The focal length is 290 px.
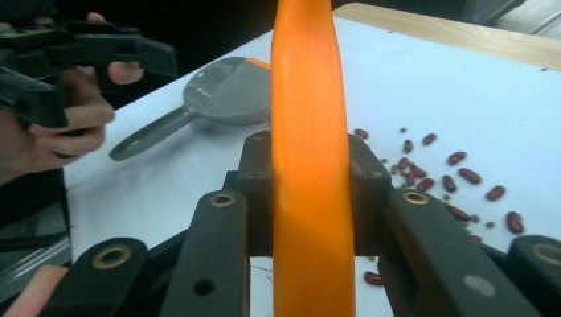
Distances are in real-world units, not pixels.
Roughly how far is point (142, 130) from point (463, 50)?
405 mm

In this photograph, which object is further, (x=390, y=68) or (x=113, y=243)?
(x=390, y=68)

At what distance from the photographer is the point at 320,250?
0.252ft

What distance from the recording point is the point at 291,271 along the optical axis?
7.7cm

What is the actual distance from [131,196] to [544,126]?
0.41m

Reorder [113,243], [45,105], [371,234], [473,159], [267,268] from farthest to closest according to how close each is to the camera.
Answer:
[473,159], [267,268], [45,105], [371,234], [113,243]

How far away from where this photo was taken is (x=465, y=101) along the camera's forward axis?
295 millimetres

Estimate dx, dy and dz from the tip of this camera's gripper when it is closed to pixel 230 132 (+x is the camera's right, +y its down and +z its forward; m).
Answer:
(-0.069, -0.041, 0.242)

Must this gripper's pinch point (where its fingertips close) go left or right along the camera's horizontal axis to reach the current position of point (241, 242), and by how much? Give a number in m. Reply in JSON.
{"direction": "left", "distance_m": 0.017}

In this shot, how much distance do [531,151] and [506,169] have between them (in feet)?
0.10

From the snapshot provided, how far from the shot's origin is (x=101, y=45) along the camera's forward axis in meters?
0.22

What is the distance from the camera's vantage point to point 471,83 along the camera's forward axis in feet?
1.02

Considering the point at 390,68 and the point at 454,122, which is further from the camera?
the point at 390,68

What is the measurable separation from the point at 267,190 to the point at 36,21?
0.24 meters

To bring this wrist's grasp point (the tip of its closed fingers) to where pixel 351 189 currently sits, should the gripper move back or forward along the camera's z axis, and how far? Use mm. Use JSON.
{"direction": "back", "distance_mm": 30}

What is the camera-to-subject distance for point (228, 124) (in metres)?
0.35

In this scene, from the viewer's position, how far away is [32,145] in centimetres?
24.5

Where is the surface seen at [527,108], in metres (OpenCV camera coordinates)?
(0.234, -0.048, 0.268)

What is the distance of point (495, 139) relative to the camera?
254 millimetres

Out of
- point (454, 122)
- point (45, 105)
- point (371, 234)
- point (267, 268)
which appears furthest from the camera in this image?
point (454, 122)

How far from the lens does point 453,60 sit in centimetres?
34.7

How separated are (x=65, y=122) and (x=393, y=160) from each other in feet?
0.81

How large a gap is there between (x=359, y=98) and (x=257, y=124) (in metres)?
0.13

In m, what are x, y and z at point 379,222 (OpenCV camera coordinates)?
(0.028, 0.018, 0.081)

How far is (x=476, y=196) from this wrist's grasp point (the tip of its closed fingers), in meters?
0.18

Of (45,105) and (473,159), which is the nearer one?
(45,105)

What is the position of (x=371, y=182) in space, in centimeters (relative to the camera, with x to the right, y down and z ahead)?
(2.5, 0.6, 7.9)
